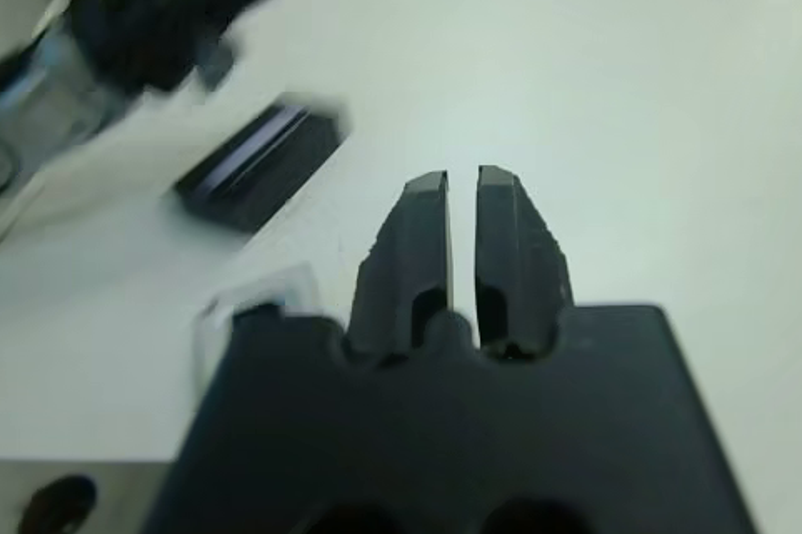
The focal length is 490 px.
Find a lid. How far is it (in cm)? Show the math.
Pixel: (257, 162)
Edges: (203, 217), (331, 110)
Span in the image = sqrt((331 - 203)^2 + (217 - 110)^2) = 167 px
True span ≈ 11.6 cm
Distance = focal length * true span / span in the image = 490 * 11.6 / 167 = 34.0 cm
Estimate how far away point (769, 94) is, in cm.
37.6
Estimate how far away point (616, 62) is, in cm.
42.9
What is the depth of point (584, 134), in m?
0.358
